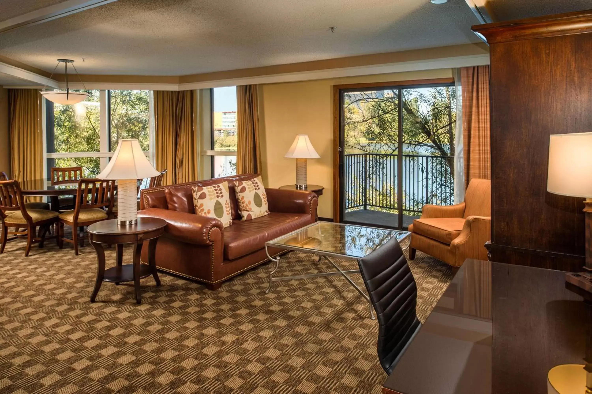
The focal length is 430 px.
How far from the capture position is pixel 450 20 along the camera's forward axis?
402 centimetres

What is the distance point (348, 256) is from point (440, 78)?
3.37 meters

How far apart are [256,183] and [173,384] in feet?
9.52

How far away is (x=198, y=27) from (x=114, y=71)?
11.1ft

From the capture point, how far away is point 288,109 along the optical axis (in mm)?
6648

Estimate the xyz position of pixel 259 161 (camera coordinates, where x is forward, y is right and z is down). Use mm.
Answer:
(6934, -597, -568)

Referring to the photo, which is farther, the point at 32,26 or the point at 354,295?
the point at 32,26

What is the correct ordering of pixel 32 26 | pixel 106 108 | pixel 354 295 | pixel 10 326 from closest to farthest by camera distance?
pixel 10 326, pixel 354 295, pixel 32 26, pixel 106 108

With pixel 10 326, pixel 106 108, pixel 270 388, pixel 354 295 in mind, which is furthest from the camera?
pixel 106 108

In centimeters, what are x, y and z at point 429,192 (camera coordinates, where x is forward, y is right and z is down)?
(575, 180, -6)

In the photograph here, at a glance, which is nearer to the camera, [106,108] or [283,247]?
[283,247]

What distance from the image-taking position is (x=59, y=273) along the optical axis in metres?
4.09

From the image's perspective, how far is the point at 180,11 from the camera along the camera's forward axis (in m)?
3.73

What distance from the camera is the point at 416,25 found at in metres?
4.22

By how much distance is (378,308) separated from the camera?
1545mm

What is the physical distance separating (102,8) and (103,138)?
173 inches

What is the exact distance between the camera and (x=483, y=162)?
511 centimetres

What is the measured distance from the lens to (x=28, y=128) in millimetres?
7328

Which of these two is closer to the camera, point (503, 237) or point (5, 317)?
point (503, 237)

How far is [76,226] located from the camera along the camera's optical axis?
4.73m

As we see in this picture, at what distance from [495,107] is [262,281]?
2.41m

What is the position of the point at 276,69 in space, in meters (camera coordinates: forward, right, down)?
(6.49, -0.29, -1.93)

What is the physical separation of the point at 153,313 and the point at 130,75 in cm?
542
